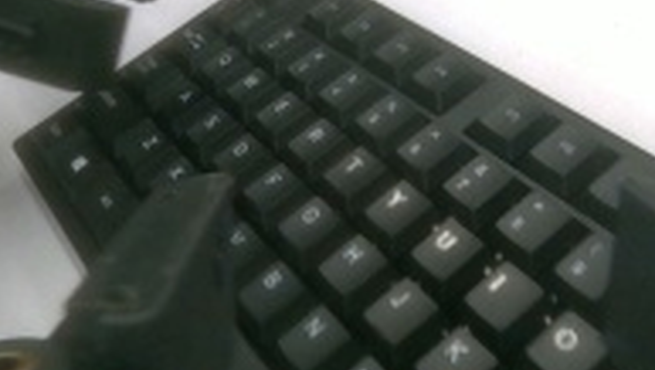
Q: How far away from the viewer does point (45, 286) sit?
[1] 23.6 centimetres [2] 35.8 centimetres [3] 15.5 centimetres [4] 54.5 centimetres
A: 1
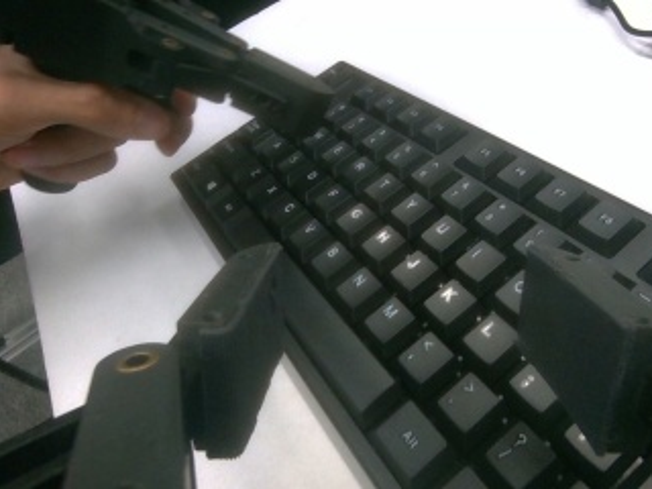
Q: How far away from the viewer does point (141, 363) sit?
[1] 6.8 centimetres [2] 10.5 centimetres
A: 1
